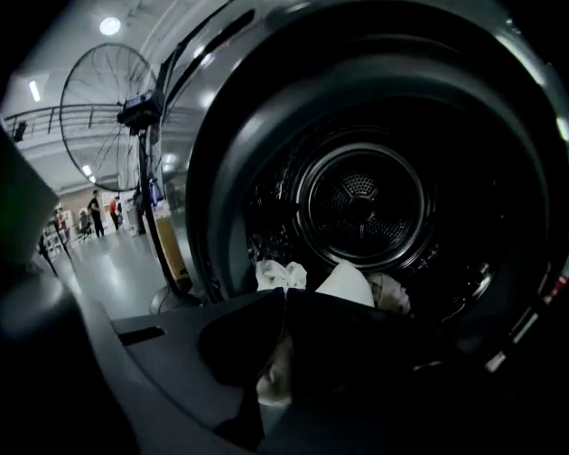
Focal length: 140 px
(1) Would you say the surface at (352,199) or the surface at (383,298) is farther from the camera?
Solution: the surface at (352,199)
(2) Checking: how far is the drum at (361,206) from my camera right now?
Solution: approximately 46.4 cm
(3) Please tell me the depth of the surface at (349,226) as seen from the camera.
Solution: approximately 49.7 cm
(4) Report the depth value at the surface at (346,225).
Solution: approximately 50.2 cm
